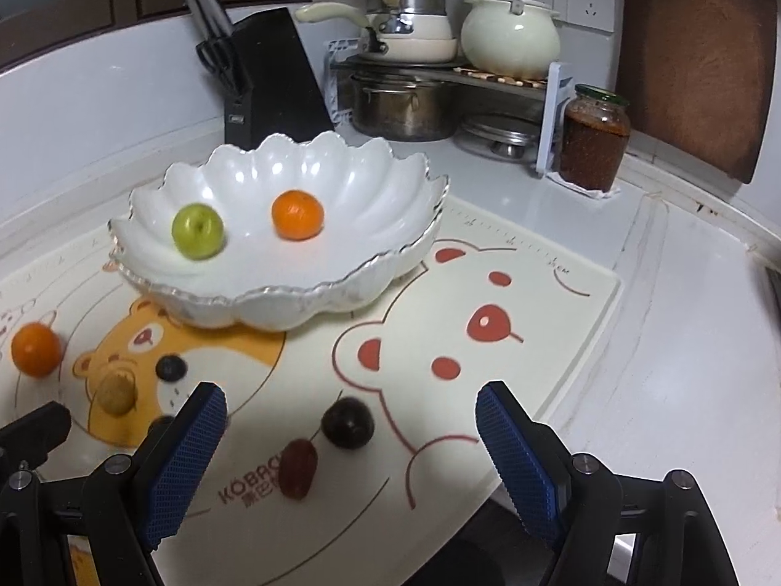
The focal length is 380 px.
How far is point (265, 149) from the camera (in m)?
0.408
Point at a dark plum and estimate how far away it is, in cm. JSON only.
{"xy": [348, 423], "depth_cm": 18.7}
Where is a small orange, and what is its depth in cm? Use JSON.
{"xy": [298, 214], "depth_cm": 32.7}
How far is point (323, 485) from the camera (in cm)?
17.7
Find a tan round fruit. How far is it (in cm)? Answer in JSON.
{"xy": [117, 391], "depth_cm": 20.1}
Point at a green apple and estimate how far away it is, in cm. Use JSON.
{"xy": [198, 231], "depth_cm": 29.5}
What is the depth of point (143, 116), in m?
0.478
